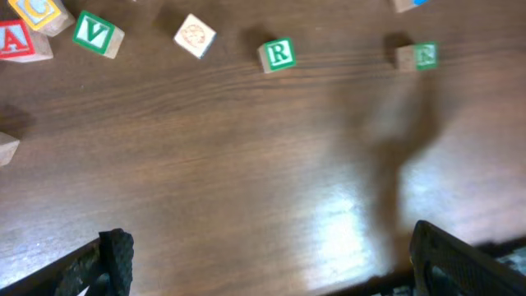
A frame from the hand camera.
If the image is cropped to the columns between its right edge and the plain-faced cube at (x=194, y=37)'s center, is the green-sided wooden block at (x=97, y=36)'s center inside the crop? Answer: No.
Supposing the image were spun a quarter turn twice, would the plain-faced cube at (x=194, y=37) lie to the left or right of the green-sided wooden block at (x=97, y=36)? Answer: Left.
